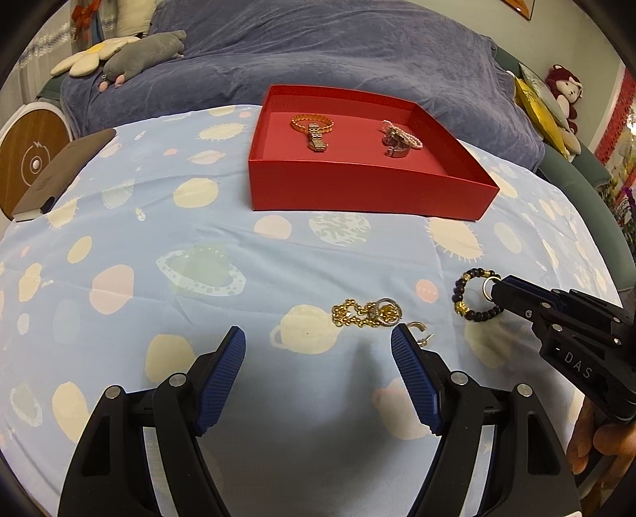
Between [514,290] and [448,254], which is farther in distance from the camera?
[448,254]

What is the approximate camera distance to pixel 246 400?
11.7cm

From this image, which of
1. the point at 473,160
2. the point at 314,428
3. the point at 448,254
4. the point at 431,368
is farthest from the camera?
the point at 473,160

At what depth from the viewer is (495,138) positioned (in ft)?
2.353

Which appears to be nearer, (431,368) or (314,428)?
(431,368)

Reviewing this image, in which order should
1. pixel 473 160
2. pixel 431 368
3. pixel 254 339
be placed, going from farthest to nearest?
1. pixel 473 160
2. pixel 254 339
3. pixel 431 368

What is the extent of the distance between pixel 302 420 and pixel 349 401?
0.094 ft

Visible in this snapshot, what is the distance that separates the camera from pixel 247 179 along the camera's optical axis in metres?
0.221

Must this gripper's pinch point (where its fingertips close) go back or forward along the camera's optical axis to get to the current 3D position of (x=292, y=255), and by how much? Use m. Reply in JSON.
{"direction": "forward", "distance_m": 0.046}

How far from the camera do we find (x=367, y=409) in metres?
0.122

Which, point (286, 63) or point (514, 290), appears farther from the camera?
point (286, 63)

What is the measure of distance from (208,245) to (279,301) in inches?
2.80

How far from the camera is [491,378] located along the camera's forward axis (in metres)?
0.136

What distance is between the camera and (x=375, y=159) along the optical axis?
27.2 centimetres

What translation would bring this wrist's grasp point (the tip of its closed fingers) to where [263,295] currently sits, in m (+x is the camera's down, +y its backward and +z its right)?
(-0.017, -0.025, -0.036)

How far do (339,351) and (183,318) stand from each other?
0.100 m

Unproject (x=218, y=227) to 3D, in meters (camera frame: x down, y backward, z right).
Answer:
(-0.032, -0.182, -0.080)

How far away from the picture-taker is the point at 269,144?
10.35 inches

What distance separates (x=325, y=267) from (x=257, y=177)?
0.273 feet

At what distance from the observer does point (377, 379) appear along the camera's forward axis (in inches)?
5.24

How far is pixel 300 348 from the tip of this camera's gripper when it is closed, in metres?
0.019

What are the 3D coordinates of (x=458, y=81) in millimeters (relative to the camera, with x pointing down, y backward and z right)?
(-895, -788, 673)

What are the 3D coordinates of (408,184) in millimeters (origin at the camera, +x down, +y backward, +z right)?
(-69, -187, 74)

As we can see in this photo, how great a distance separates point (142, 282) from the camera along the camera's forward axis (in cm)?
14.6

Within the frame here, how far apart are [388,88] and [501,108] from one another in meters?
0.695

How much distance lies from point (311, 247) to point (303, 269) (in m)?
0.021

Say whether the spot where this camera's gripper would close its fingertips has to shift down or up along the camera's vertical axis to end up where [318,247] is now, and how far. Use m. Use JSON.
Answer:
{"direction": "up", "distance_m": 0.050}
